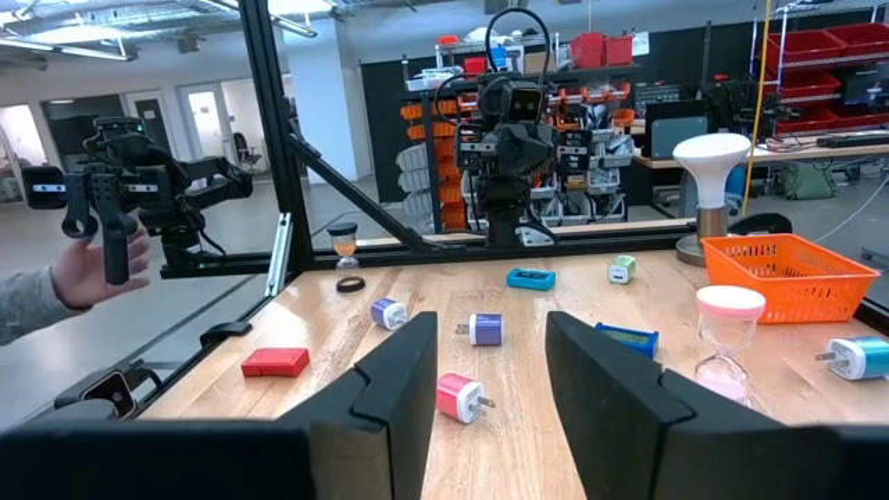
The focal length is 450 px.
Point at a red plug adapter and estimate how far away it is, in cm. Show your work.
Position in the image: (461, 397)
Edges: (457, 418), (471, 379)
Apparent size = √((471 − 457)² + (418 − 379)²) = 41 px
True size ≈ 3.4 cm
Distance from the camera = focal length × true size ÷ apparent size = 450 × 3.4 ÷ 41 = 37.3 cm
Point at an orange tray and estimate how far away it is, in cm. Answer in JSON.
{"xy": [813, 284], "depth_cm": 44.3}
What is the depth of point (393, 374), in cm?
7.2
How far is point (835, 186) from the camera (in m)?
3.749
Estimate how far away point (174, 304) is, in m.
2.916
